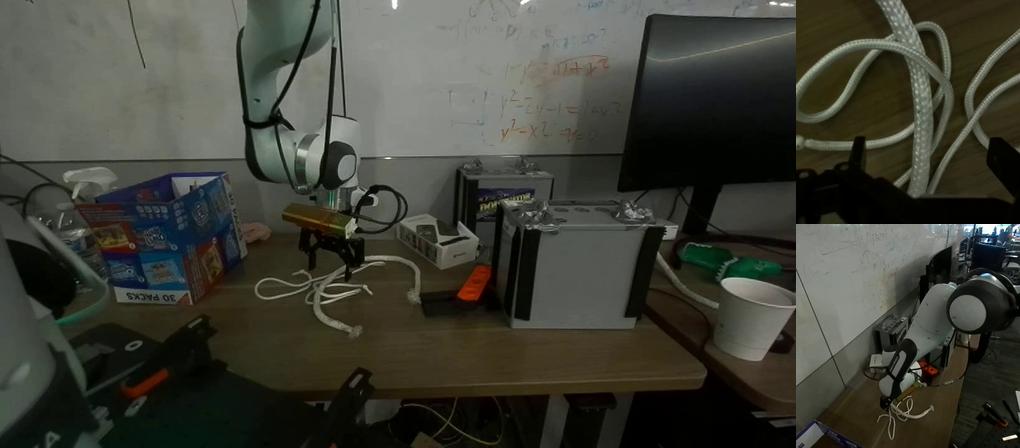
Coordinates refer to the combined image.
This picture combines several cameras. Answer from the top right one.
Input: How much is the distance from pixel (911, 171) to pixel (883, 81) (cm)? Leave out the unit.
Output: 7.5
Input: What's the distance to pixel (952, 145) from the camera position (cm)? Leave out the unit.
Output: 19.5
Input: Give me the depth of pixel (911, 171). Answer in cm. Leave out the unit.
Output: 18.5
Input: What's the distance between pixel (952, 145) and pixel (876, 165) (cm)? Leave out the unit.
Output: 6.6
